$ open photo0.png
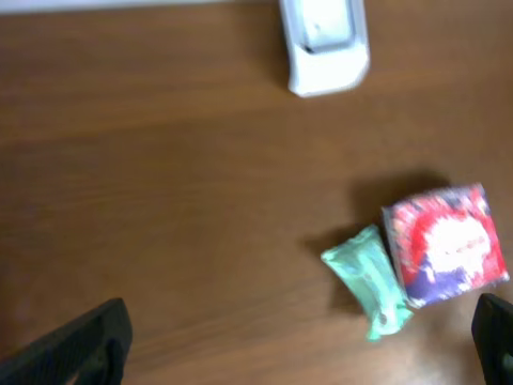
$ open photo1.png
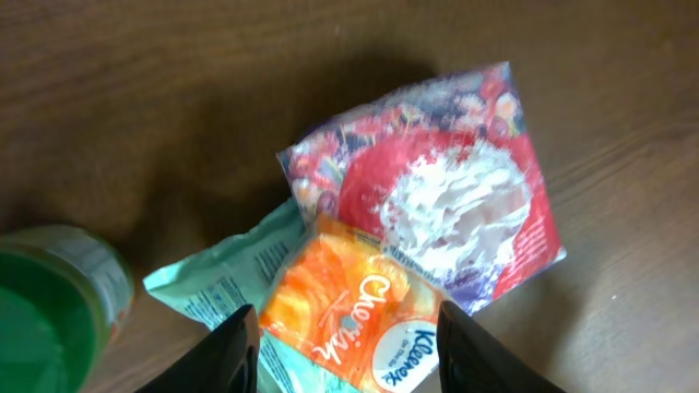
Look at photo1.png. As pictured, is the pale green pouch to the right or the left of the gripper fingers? left
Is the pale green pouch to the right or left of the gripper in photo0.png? right
